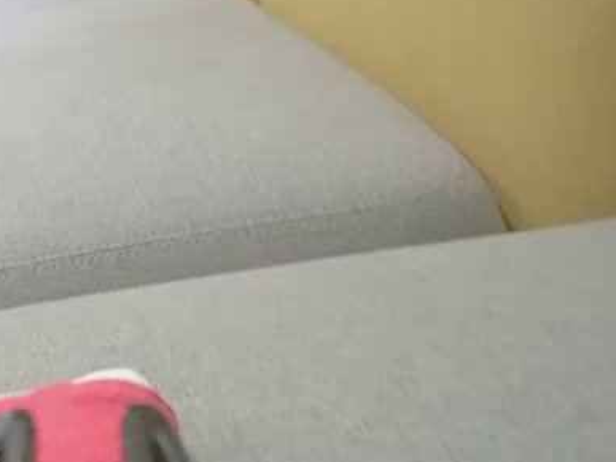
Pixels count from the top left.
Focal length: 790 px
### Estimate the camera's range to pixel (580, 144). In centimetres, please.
around 57.7 centimetres

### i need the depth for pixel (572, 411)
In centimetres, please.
around 26.9 centimetres

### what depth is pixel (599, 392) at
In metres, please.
around 0.278 metres

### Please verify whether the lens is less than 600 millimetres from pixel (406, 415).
yes

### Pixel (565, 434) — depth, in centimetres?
around 25.8 centimetres

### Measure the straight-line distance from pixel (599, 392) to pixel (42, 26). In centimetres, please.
around 111.5 centimetres

